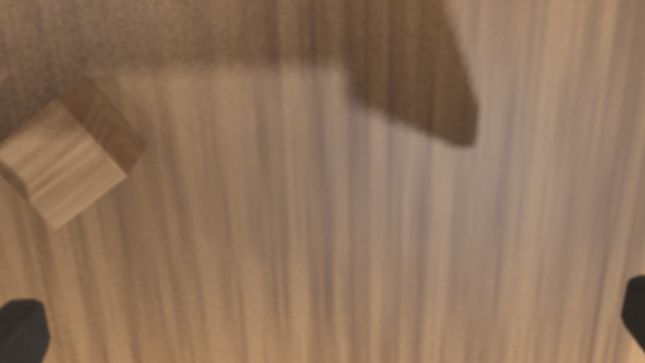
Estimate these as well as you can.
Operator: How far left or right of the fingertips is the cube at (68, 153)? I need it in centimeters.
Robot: From here, 5 cm to the left.
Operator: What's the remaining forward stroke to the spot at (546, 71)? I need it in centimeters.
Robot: Approximately 5 cm.
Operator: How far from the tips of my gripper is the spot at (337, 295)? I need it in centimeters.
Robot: Around 6 cm to the spot at (337, 295).
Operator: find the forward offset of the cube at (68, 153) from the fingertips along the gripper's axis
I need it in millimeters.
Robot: Still 29 mm.
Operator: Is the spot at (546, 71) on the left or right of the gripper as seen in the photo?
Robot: The spot at (546, 71)? right.
